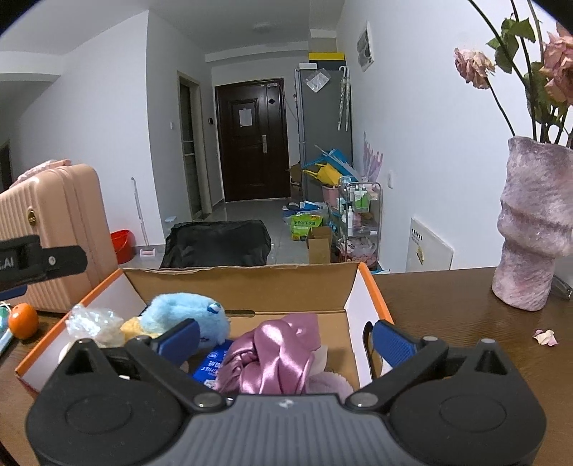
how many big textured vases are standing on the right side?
just one
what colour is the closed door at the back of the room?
dark brown
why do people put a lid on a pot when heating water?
it keeps the heat in so the water boils faster.
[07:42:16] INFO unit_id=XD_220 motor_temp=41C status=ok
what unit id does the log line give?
XD_220
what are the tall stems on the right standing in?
vase
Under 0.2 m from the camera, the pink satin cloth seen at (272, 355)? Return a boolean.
true
